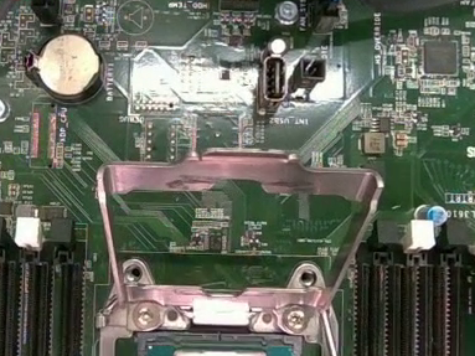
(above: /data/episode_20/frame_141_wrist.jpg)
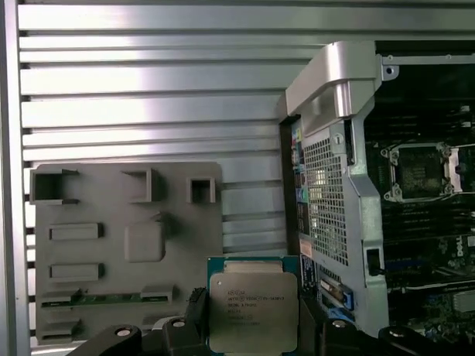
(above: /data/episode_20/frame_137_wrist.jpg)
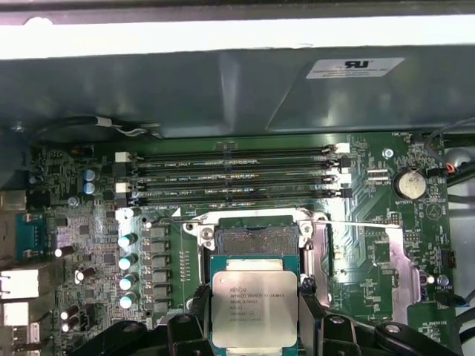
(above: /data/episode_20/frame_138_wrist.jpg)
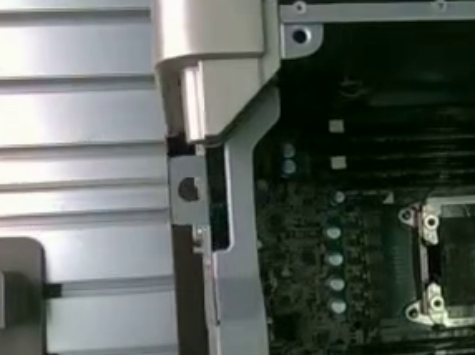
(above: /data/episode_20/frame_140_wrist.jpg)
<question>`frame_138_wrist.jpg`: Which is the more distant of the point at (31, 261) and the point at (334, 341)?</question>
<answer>The point at (31, 261)</answer>
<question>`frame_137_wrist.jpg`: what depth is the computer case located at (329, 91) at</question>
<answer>Approx. 24.8 cm</answer>
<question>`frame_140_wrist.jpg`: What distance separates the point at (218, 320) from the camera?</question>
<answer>Approx. 21.5 cm</answer>
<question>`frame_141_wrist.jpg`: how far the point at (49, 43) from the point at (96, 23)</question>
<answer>Approx. 1.8 cm</answer>
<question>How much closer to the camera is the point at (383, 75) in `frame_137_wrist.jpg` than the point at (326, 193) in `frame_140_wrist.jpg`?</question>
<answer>13.8 cm</answer>
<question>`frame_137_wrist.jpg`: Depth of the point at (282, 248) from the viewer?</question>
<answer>Approx. 39.1 cm</answer>
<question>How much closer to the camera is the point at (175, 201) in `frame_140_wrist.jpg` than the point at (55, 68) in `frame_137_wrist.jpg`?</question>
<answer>13.7 cm</answer>
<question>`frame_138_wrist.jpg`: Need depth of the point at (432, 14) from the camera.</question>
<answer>Approx. 6.4 cm</answer>
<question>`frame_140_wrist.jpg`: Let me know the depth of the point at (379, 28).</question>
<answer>Approx. 24.3 cm</answer>
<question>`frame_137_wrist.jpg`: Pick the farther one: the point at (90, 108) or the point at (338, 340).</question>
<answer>The point at (90, 108)</answer>
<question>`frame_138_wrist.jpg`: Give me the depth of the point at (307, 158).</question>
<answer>Approx. 21.1 cm</answer>
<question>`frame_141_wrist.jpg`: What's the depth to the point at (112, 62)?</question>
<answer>Approx. 16.5 cm</answer>
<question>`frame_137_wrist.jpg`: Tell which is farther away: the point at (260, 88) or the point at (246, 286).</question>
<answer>The point at (260, 88)</answer>
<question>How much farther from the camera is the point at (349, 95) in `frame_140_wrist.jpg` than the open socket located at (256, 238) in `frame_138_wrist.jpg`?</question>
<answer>15.6 cm</answer>
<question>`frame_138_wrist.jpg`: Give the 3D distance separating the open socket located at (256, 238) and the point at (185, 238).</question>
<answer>Approx. 5.1 cm</answer>
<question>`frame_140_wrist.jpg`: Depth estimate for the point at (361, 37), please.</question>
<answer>Approx. 25.1 cm</answer>
